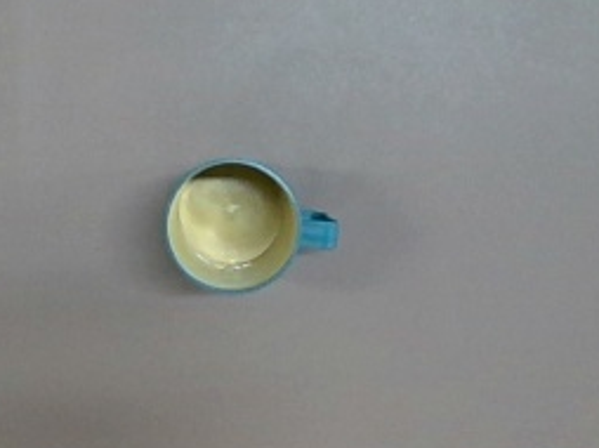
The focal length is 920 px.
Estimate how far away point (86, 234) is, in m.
0.641
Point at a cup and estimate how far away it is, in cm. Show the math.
Location: (234, 220)
Opposite edges: (173, 257), (291, 194)
Apparent span = sqrt((291 - 173)^2 + (257 - 194)^2) = 134 px
Actual span ≈ 9.0 cm
Distance = focal length * actual span / apparent span = 920 * 9.0 / 134 = 61.8 cm
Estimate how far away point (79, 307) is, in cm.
65.0
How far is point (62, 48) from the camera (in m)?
0.620
